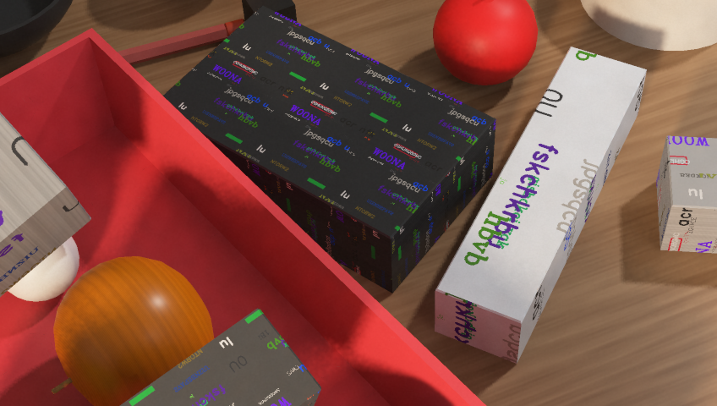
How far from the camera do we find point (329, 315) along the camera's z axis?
604mm

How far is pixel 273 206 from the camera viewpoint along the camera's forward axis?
0.593 m

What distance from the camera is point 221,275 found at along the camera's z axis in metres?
0.657

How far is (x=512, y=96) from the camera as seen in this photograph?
73.4 centimetres

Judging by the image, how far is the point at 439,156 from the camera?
0.642 m

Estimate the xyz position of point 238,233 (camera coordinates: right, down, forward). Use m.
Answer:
(-0.063, 0.016, 0.650)

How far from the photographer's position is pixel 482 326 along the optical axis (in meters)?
0.607

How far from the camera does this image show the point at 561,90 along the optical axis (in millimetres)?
683

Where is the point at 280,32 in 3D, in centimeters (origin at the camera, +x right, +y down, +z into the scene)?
(-4.5, -9.8, 70.6)

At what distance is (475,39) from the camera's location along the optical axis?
2.294 ft

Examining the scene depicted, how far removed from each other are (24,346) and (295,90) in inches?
7.81

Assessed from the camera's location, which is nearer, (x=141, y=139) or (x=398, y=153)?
(x=398, y=153)

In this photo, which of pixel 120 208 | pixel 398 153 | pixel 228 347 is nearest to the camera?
pixel 228 347

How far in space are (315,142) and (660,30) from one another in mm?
235

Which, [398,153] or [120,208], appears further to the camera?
[120,208]

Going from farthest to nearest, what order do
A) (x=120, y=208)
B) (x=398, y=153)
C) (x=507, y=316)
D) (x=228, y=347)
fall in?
(x=120, y=208)
(x=398, y=153)
(x=507, y=316)
(x=228, y=347)

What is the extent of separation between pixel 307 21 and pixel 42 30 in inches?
6.46

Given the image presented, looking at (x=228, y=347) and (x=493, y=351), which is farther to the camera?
(x=493, y=351)

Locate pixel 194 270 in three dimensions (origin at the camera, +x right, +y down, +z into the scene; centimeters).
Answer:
(-8.9, 3.6, 66.0)

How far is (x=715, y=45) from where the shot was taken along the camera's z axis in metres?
0.754

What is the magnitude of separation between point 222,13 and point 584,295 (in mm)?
306

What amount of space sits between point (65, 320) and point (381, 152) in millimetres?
186

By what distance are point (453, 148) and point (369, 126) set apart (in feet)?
0.156
